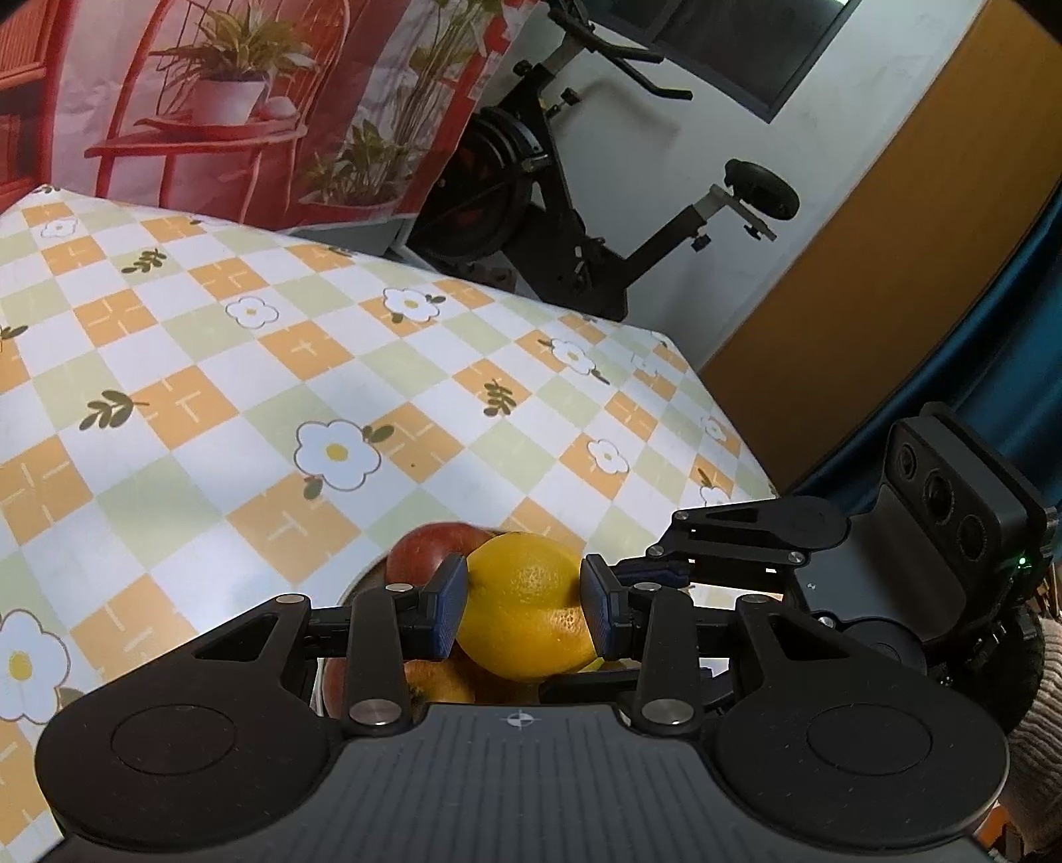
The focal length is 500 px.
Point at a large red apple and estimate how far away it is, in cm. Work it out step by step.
Position in the image: (422, 549)
Opposite edges: (385, 579), (467, 524)
Size in the image = sqrt((467 - 385)^2 + (579 - 524)^2) = 99 px
Physical size ≈ 4.5 cm
Depth = focal length * physical size / size in the image = 500 * 4.5 / 99 = 22.7 cm
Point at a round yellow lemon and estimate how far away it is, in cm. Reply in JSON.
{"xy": [525, 630], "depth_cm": 14.9}
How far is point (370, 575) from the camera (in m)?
0.225
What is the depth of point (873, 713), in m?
0.049
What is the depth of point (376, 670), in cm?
7.1
